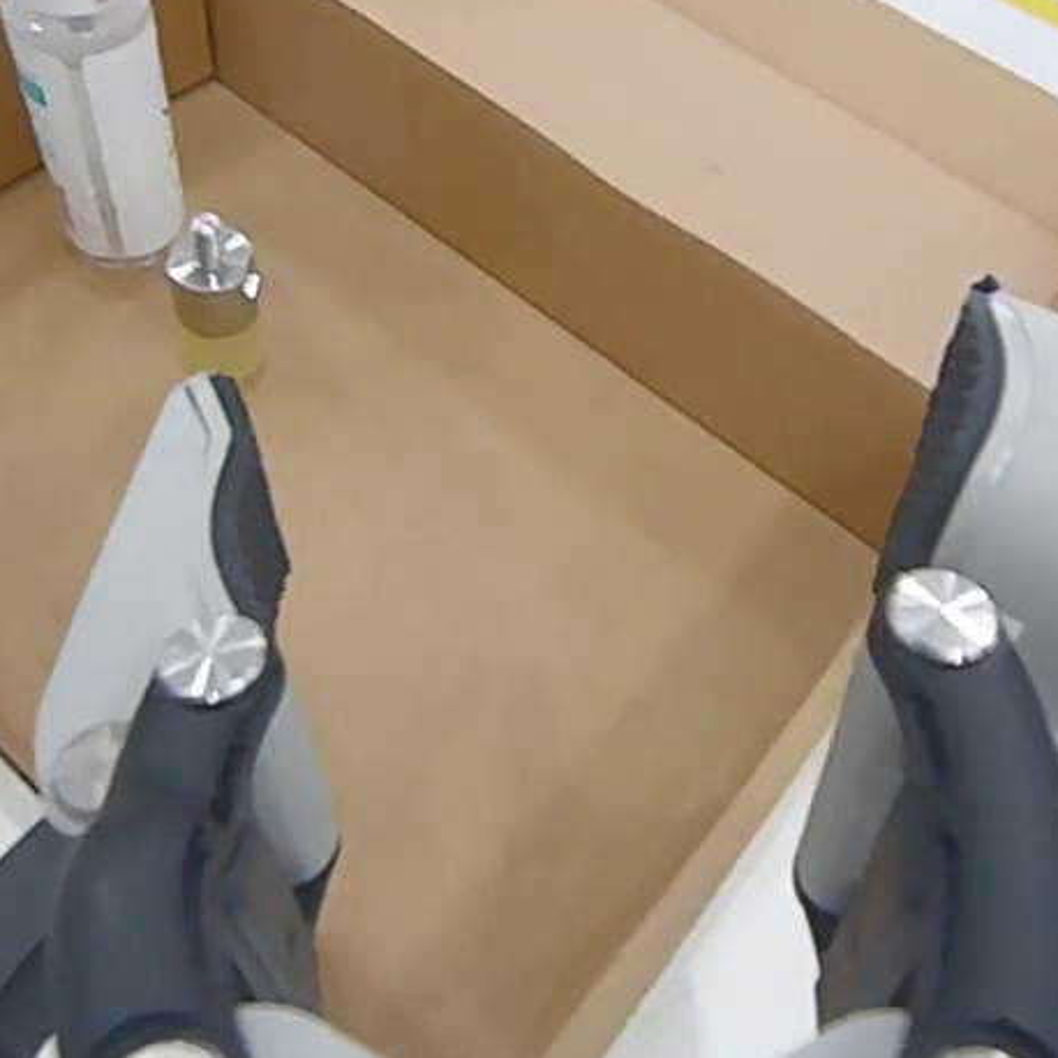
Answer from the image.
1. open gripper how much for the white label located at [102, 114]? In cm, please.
3.8
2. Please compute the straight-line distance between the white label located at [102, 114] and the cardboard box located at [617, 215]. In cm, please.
15.6
